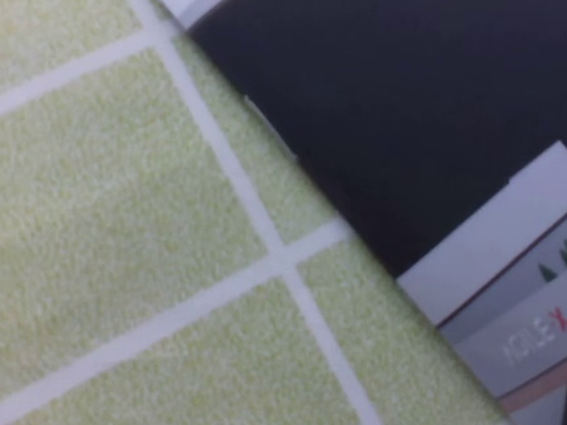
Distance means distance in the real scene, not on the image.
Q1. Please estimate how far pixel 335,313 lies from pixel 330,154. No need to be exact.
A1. ~3 cm

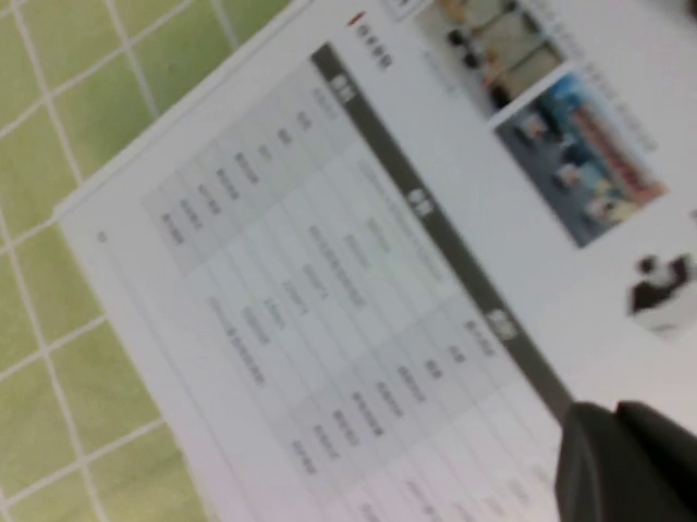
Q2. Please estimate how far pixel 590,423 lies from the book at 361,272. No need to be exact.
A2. ~13 cm

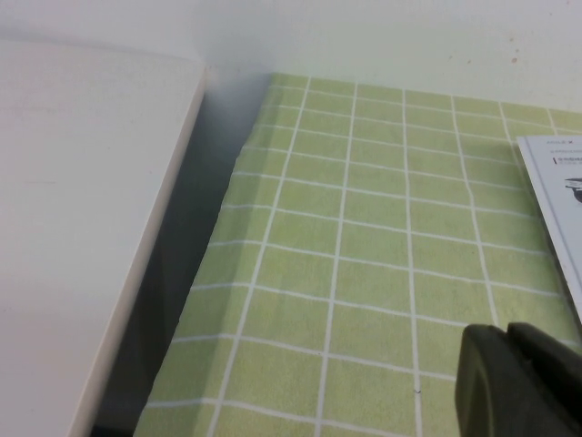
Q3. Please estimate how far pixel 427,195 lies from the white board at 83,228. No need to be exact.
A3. ~26 cm

